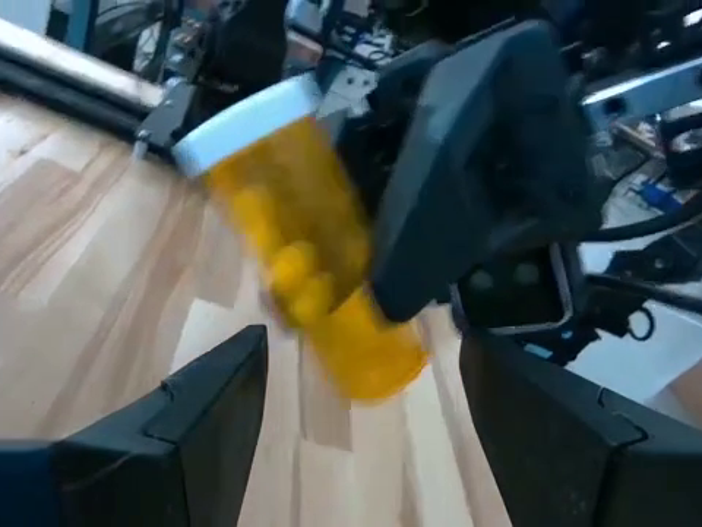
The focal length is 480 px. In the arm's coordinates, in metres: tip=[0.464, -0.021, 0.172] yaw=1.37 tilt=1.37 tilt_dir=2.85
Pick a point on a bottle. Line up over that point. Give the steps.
Bottle: at (300, 249)
Going straight down, the gripper lands at: (374, 350)
Offset right in the image ~ -0.027 m
Offset up in the image ~ -0.004 m
Image right, in the arm's axes = (cos(yaw), sin(yaw)) = (cos(1.37), sin(1.37)) = (0.199, 0.980)
Image up, in the arm's axes = (-sin(yaw), cos(yaw)) = (-0.980, 0.199)
Move = offset right * image right + offset up * image up = -0.027 * (0.199, 0.980) + (-0.004) * (-0.980, 0.199) = (-0.001, -0.027) m
Goal = tip + move = (0.464, -0.021) + (-0.001, -0.027) = (0.463, -0.048) m
Length of the move = sqrt((-0.001)**2 + (-0.027)**2) = 0.027 m
Lined up to begin with (within 0.02 m)? 0.027 >= 0.02, so no
